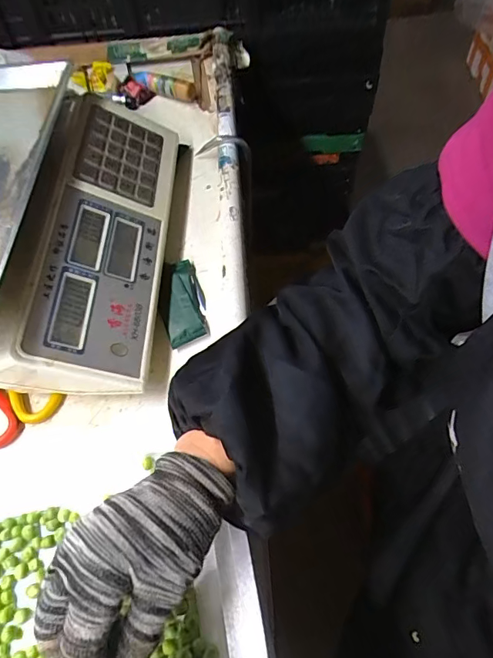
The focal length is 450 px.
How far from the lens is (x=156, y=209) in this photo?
49.0 cm

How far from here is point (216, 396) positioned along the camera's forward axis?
10.77 inches

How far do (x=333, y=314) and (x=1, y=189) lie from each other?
12.96 inches

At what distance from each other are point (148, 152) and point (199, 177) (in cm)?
6.8

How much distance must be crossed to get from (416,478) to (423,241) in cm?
26.6

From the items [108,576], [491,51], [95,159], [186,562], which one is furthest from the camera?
[491,51]

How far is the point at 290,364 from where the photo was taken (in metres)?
0.297

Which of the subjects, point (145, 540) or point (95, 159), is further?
point (95, 159)

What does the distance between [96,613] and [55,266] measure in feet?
0.944

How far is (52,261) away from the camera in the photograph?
1.335ft

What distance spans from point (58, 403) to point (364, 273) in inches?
11.77

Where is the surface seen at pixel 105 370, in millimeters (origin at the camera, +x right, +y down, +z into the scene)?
(-122, 36, 394)

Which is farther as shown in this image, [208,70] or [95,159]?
[208,70]

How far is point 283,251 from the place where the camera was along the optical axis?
39.40 inches

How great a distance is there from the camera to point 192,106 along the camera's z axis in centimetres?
59.8

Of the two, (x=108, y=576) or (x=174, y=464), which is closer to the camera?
(x=108, y=576)

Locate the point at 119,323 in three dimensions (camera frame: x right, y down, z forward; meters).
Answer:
(-0.118, -0.005, 0.419)

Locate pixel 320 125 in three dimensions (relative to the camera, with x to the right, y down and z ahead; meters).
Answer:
(0.130, -0.357, 0.795)

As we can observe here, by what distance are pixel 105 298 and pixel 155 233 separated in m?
0.097

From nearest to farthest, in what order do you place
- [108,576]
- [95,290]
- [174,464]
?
1. [108,576]
2. [174,464]
3. [95,290]

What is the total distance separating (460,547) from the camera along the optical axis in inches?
17.14

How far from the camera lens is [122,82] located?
23.96 inches

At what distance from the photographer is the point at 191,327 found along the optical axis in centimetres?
45.4
